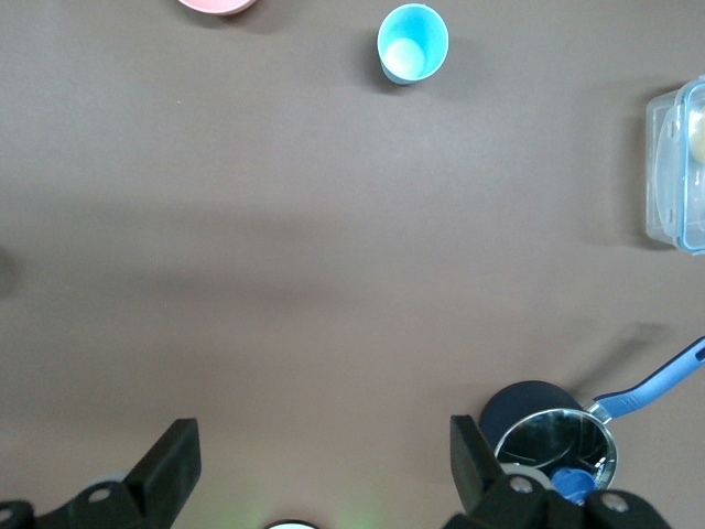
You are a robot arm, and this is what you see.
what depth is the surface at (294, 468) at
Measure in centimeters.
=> 66.5
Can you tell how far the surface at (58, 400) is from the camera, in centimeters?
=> 63.8
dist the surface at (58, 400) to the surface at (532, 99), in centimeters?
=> 80.0
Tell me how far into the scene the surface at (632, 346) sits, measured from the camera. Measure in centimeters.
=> 62.1
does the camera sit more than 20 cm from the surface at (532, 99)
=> yes
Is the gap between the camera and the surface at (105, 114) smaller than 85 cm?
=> yes
